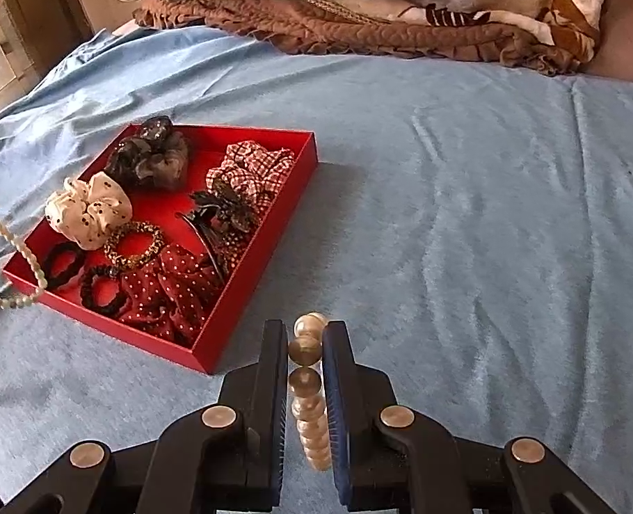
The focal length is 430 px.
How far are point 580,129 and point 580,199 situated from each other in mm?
115

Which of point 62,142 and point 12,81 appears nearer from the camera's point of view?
point 62,142

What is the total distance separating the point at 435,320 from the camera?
0.941 feet

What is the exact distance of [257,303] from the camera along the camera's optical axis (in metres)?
0.317

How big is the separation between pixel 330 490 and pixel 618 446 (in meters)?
0.181

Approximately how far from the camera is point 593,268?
28.4cm

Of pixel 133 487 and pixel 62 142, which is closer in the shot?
pixel 133 487

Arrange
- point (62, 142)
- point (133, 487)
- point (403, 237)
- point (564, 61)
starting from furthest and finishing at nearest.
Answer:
point (62, 142) > point (564, 61) > point (403, 237) > point (133, 487)

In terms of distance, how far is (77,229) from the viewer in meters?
0.345

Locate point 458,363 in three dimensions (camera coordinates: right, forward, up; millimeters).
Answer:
(93, 262, -70)

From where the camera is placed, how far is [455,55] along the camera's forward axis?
51.7cm

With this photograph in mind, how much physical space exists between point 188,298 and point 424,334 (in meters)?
0.162

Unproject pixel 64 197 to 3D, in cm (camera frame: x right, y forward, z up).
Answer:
(-24.0, 35.4, 5.3)

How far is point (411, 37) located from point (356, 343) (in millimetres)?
432

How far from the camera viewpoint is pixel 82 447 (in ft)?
0.219

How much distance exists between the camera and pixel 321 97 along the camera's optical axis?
490mm

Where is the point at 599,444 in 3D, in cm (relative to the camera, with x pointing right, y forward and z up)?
(17.5, 20.3, -12.0)

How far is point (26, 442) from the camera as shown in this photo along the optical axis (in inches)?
9.92

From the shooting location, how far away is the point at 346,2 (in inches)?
20.18

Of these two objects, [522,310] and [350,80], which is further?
[350,80]

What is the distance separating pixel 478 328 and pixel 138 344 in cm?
24.1

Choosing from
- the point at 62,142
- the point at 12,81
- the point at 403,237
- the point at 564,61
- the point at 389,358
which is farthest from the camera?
the point at 12,81

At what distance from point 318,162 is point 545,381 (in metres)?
0.286
